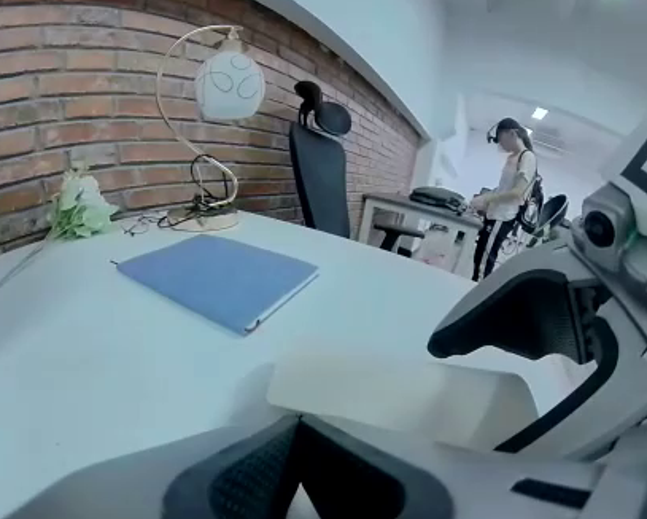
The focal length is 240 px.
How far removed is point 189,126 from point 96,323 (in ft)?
2.162

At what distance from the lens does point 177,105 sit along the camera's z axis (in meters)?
0.553

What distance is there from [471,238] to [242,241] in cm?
149.2

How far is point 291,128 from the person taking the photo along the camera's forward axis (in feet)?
2.265

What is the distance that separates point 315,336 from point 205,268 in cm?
16.2

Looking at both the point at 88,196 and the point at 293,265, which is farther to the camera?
the point at 88,196

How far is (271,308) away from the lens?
21.2 cm

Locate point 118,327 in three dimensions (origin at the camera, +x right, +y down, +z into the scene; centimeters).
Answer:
(-17.4, 5.2, 15.6)

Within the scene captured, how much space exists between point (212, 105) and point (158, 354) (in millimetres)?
438

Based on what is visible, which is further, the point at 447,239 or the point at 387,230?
the point at 447,239

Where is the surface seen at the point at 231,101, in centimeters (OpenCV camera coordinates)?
(-15.6, -28.9, 38.3)

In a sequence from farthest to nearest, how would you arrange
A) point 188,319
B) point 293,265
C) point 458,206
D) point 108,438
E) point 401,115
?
point 401,115
point 458,206
point 293,265
point 188,319
point 108,438

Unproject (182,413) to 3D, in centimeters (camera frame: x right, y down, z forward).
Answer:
(-8.1, 8.6, 10.5)

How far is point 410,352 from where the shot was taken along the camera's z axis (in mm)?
191

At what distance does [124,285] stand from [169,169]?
51.7 centimetres

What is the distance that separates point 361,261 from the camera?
378mm

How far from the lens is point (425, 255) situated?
339.0 cm

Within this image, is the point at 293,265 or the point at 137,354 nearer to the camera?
the point at 137,354

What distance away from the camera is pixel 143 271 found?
0.790ft

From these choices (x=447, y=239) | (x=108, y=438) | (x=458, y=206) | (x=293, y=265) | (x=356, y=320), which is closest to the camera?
(x=108, y=438)

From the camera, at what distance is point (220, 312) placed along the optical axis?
0.632 feet

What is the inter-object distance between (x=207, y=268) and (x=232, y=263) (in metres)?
0.032

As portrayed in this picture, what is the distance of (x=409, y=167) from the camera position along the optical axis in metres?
2.637
